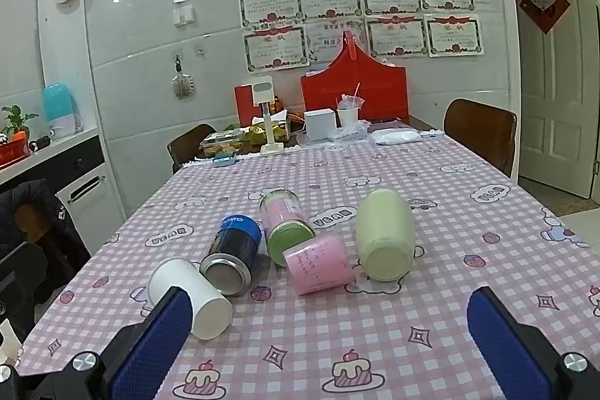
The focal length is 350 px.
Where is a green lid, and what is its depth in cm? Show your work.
Location: (288, 234)
Opposite edges: (270, 257), (303, 223)
Span in pixels = sqrt((303 - 270)^2 + (257 - 223)^2) = 47 px
True span: about 6.4 cm
Distance from the camera = focal length * true span / span in pixels = 350 * 6.4 / 47 = 47.7 cm
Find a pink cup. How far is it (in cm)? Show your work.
Location: (319, 264)
Opposite edges: (289, 273), (346, 255)
Span in pixels = sqrt((346 - 289)^2 + (273 - 255)^2) = 60 px
True span: about 6.7 cm
Distance from the camera = focal length * true span / span in pixels = 350 * 6.7 / 60 = 39.1 cm
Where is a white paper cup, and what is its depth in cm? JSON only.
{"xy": [213, 312], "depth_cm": 33.1}
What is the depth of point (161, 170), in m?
1.594
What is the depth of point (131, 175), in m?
1.592
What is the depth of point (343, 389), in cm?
26.7
